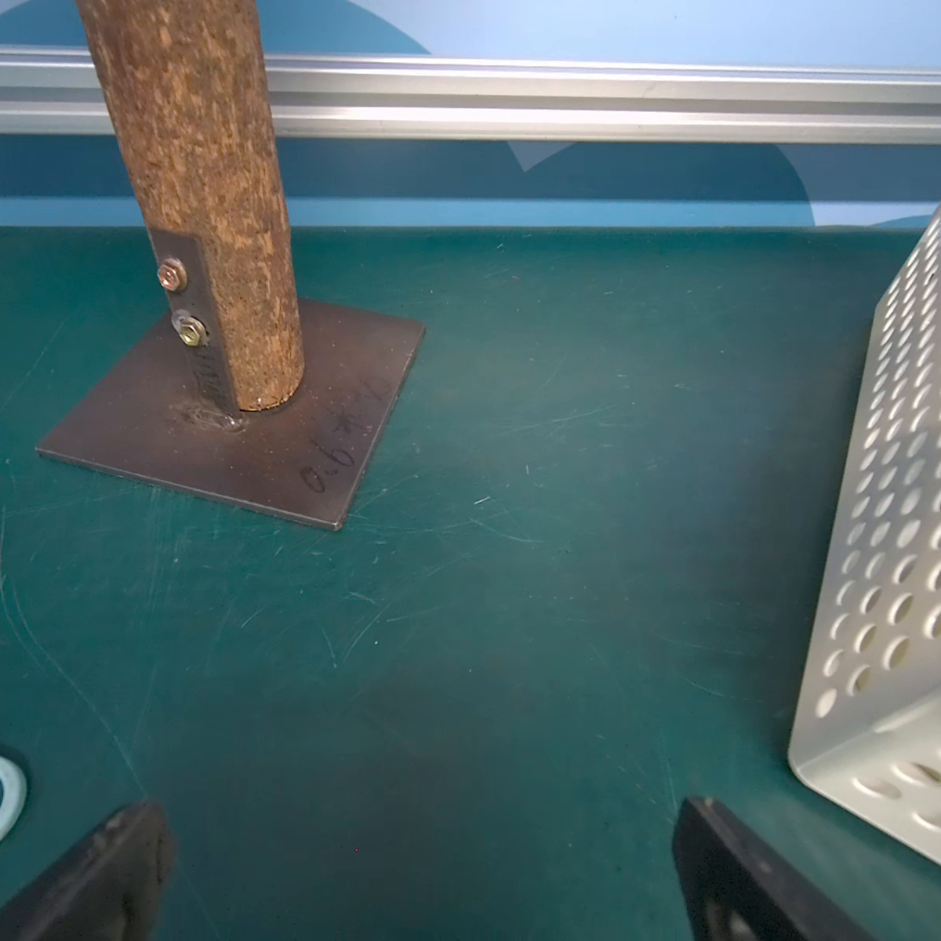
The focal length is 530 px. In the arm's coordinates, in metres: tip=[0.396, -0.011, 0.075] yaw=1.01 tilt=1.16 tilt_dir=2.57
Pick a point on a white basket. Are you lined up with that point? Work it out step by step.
White basket: pixel (917, 742)
Where the gripper would land if it went straight down: (417, 867)
Offset right in the picture ≈ 0.119 m
Offset up in the picture ≈ 0.018 m
Picture right, in the arm's axes = (cos(yaw), sin(yaw)) = (cos(1.01), sin(1.01)) = (0.532, 0.847)
Picture up, in the arm's axes = (-sin(yaw), cos(yaw)) = (-0.847, 0.532)
Move = offset right × picture right + offset up × picture up = 0.119 × (0.532, 0.847) + 0.018 × (-0.847, 0.532) = (0.048, 0.110) m
Goal = tip + move = (0.396, -0.011) + (0.048, 0.110) = (0.444, 0.099) m
Distance to move = √(0.048² + 0.110²) = 0.120 m
Lined up (within 0.02 m)? 0.120 ≥ 0.02, so no
